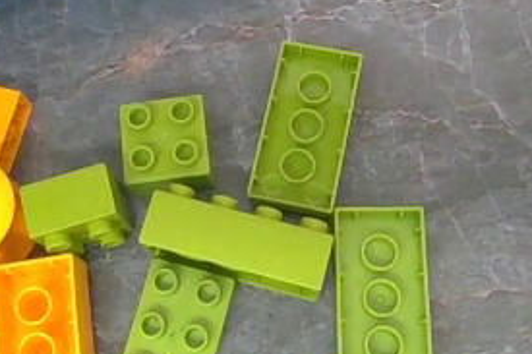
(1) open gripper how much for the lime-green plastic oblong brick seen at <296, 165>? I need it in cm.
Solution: 3.1 cm
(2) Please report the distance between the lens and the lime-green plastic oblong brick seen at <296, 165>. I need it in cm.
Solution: 28.2 cm
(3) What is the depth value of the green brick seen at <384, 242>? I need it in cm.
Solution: 27.2 cm
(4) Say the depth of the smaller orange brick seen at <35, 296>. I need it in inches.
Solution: 10.5 in
